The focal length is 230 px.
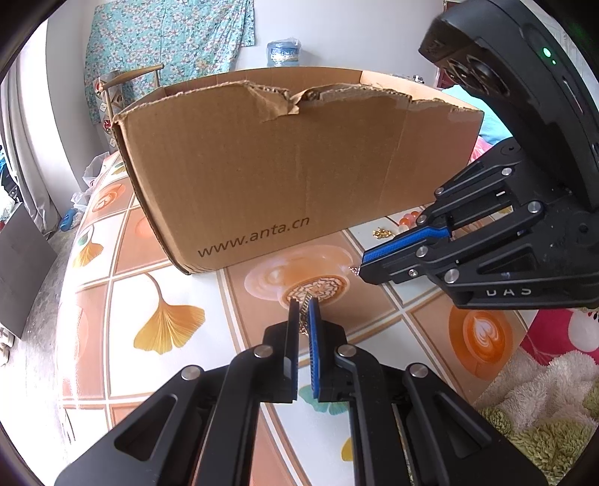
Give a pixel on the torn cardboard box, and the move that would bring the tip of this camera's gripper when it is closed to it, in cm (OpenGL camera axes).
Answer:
(300, 165), offset (0.1, 8.0, 1.4)

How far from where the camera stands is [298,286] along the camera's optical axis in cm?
14.2

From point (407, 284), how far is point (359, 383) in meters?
0.099

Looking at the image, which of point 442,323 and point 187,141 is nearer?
point 187,141

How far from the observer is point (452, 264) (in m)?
0.086

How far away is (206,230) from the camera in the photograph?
121mm

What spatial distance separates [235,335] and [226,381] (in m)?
0.058

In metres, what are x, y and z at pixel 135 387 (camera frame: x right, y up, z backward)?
(-0.092, -0.077, -0.088)

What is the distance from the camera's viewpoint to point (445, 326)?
0.120m

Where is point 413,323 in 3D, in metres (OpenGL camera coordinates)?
(0.070, -0.045, -0.123)

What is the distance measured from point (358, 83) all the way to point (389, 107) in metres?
0.256

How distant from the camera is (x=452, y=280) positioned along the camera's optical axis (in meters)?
0.083

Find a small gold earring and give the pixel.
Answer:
[306, 303]

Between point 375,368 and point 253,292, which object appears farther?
point 253,292

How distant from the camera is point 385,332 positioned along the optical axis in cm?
12.0

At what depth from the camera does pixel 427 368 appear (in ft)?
0.210

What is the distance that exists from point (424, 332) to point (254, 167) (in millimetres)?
134

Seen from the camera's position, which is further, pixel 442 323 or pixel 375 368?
pixel 442 323

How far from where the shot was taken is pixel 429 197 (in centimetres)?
19.9

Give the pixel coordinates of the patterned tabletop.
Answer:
(160, 295)
